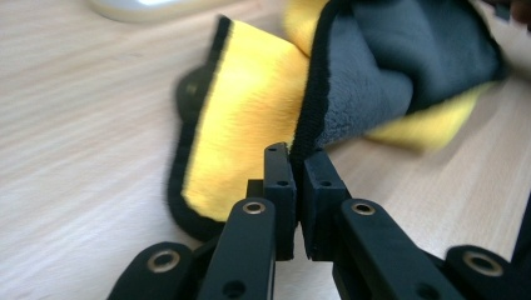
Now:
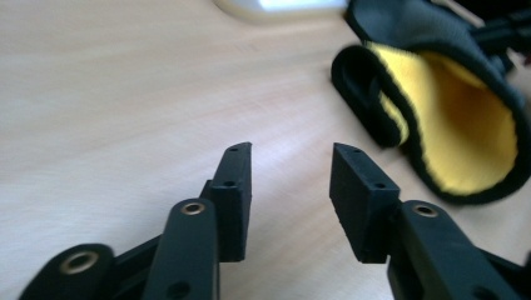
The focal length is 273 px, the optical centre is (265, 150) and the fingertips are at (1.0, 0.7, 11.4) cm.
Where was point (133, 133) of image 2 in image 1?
out of view
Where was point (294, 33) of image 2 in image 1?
[192, 24]
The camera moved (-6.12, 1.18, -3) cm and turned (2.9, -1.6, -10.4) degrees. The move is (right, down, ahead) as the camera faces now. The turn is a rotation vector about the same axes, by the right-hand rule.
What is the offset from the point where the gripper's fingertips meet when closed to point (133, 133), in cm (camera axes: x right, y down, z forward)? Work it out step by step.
Same point in image 1: out of view, so can't triangulate
Depth ≈ 14.4 cm
Right of the camera = (x - centre x) · depth / focal length = (133 - 265) · 14.4 / 273 = -7.0 cm
Down from the camera = (y - centre y) · depth / focal length = (133 - 150) · 14.4 / 273 = -0.9 cm
Offset = (right, down, depth) - fingertips = (-7.0, -0.9, 14.4) - (1.0, 0.7, 11.4) = (-8.0, -1.6, 3.0) cm
Would closing now pinch that exact spot? no
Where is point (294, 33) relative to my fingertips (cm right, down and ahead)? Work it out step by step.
Same point in image 1: (192, 24)
Lens distortion: small
With the camera's turn undone = (192, 24) rotated by (-2.9, 1.6, 10.4) degrees = (224, 31)
Disparity in x = 224 - 294 = -70 px
Pixels from centre = 224 - 265 = -41 px
Depth = (focal length · move right - pixels from centre · move ahead) / disparity = (273 · (-6.12) - (-41) · (-3)) / (-70) = (-1670.76 - 123) / (-70) = -1793.76 / (-70) = 25.6 cm
Right of the camera = (x - centre x) · depth / focal length = (294 - 265) · 25.6 / 273 = 2.7 cm
Down from the camera = (y - centre y) · depth / focal length = (33 - 150) · 25.6 / 273 = -11.0 cm
Offset = (right, down, depth) - fingertips = (2.7, -11.0, 25.6) - (1.0, 0.7, 11.4) = (1.7, -11.7, 14.2) cm
Would closing now pinch that exact spot? no
